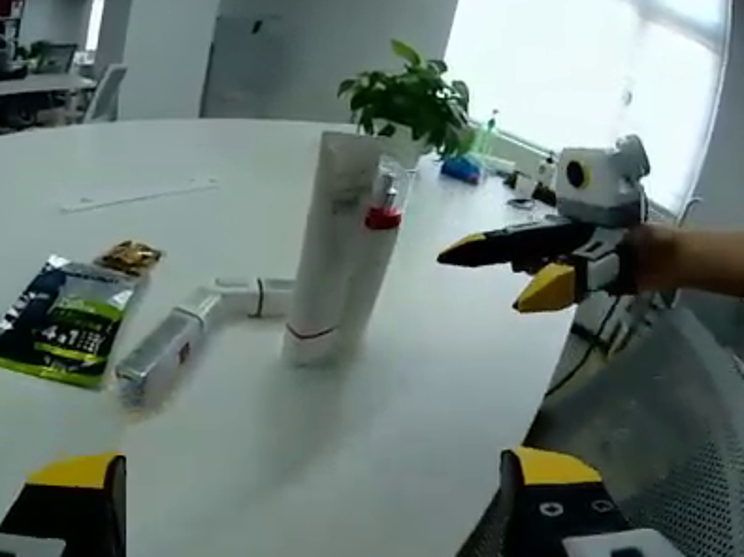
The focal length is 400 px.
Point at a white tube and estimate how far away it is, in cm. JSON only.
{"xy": [347, 166], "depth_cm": 24.6}
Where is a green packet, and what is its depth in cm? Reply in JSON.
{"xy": [57, 332], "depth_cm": 28.0}
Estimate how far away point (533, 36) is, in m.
1.860
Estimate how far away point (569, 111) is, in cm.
187.3
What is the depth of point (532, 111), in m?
2.030
